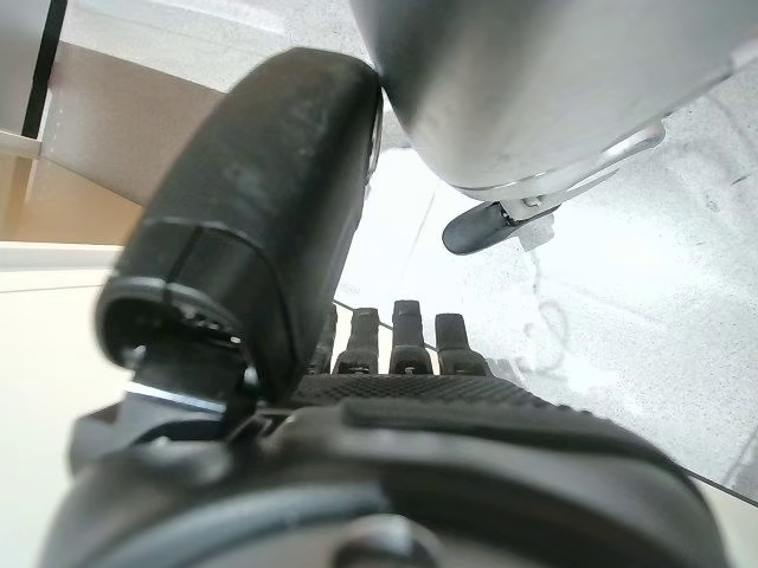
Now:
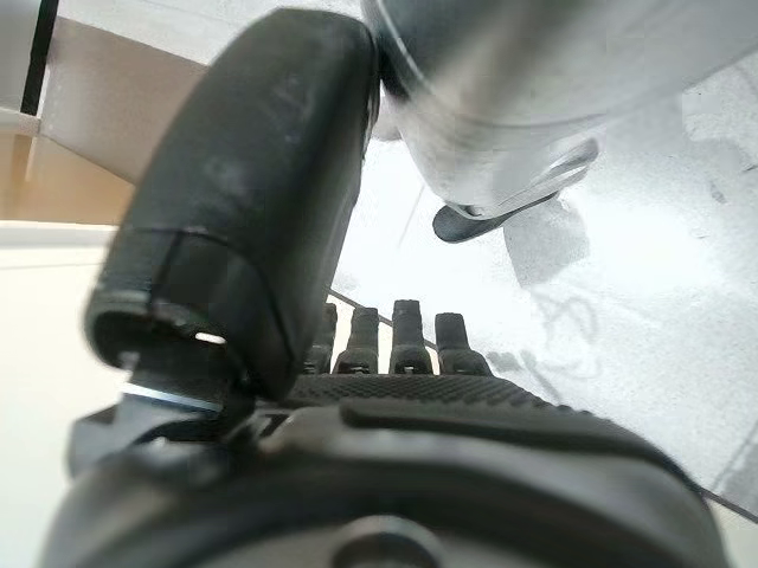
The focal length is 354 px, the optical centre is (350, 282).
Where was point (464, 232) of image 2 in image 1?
[473, 244]
